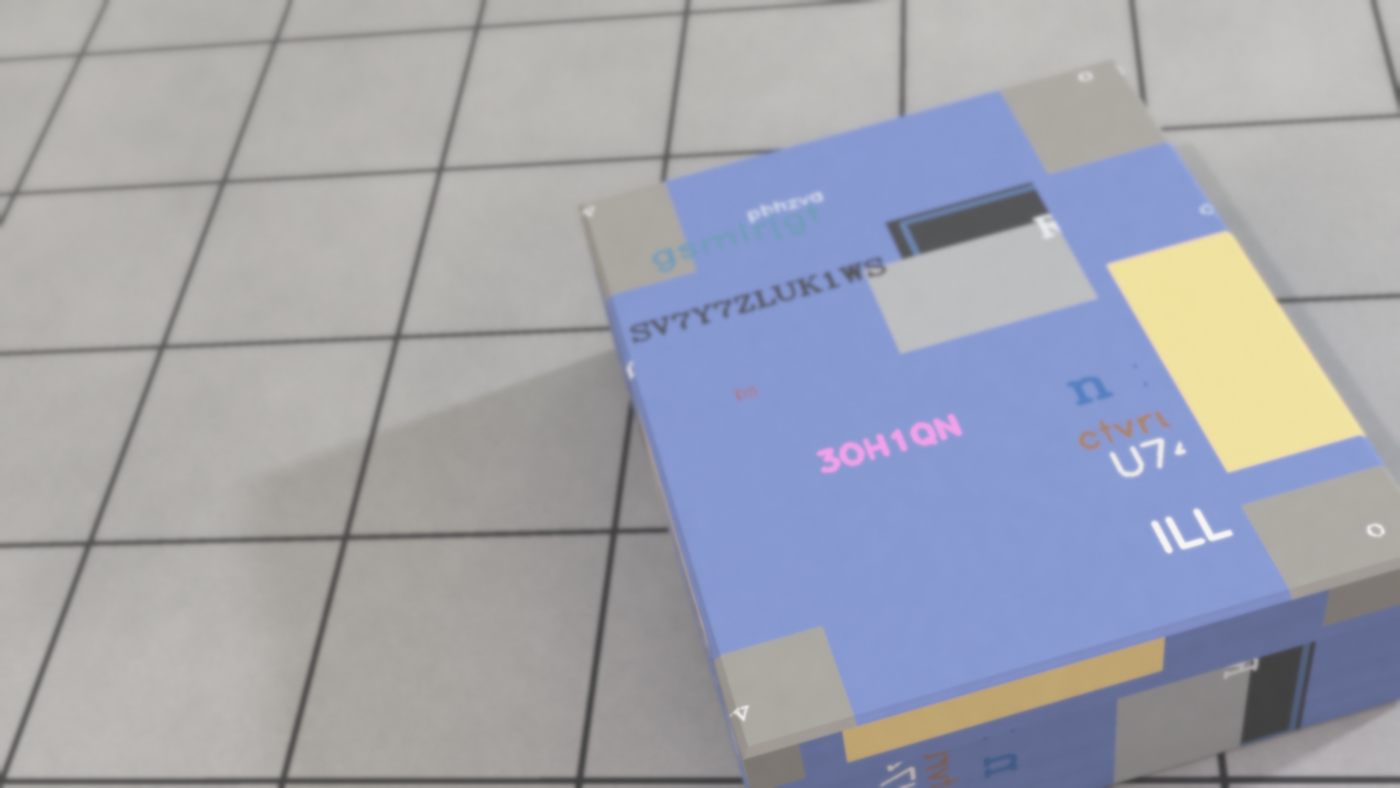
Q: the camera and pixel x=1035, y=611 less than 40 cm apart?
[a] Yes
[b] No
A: a
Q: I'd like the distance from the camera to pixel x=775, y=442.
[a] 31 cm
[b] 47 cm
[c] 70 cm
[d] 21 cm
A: d
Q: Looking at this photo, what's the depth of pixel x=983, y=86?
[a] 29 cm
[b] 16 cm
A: a
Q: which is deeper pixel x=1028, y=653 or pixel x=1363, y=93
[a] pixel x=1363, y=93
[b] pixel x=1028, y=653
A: a
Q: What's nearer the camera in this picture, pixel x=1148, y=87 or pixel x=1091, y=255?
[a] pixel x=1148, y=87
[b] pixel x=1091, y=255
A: b
